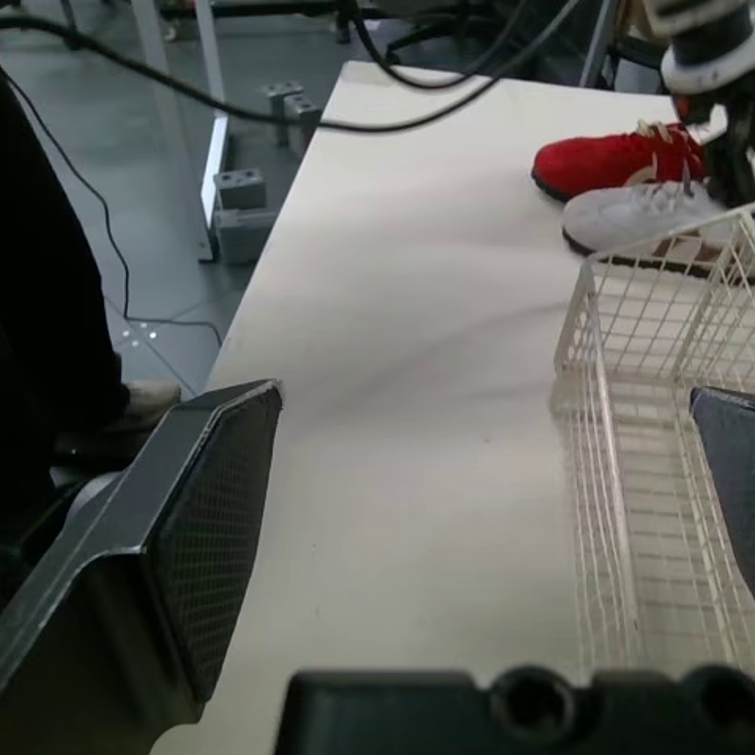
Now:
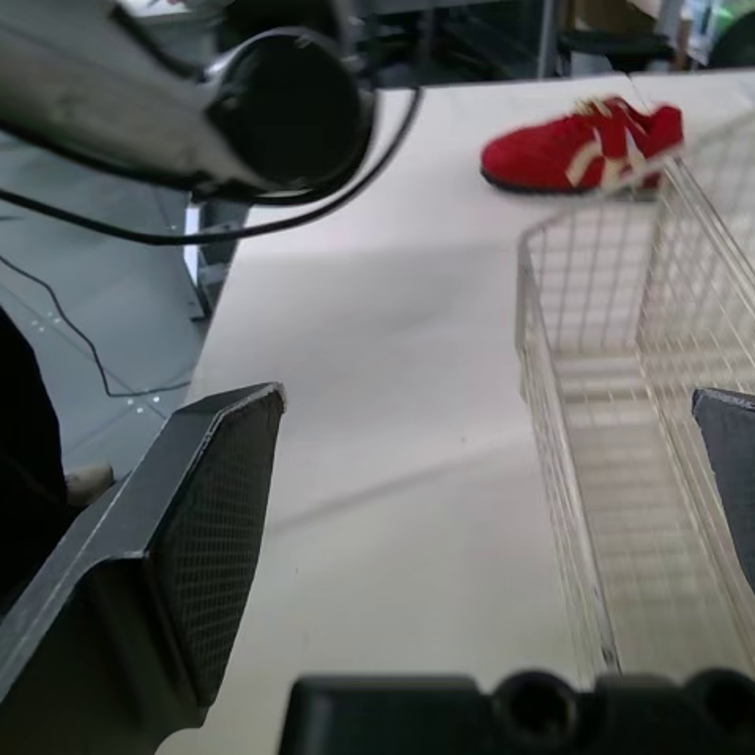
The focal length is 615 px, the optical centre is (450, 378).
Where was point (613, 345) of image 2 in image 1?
[652, 374]
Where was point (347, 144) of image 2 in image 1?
moved
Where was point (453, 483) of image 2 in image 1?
[472, 490]
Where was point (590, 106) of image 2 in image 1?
[651, 128]
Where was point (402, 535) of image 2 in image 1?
[417, 535]
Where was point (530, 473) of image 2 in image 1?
[549, 493]
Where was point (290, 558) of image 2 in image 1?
[303, 542]
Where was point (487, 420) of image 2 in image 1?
[512, 431]
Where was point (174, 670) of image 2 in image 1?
on the gripper
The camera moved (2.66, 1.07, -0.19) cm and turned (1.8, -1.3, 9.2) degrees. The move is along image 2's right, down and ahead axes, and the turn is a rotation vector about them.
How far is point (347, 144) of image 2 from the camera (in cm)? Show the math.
Match in image 1: it moved, so can't triangulate
Estimated depth ~ 26.5 cm
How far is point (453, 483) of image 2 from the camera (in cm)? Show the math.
Match in image 1: (472, 490)
Lens distortion: small
Without the rotation = (472, 490) rotated by (-1.8, 1.3, -9.2) degrees = (505, 504)
Parallax in x = 505 - 453 = 52 px
Pixels from centre = 505 - 450 = 55 px
Depth = (focal length * move right - pixels from centre * move ahead) / parallax = (615 * 2.66 - 55 * (-0.19)) / 52 = (1635.9 - (-10.45)) / 52 = 1646.35 / 52 = 31.7 cm
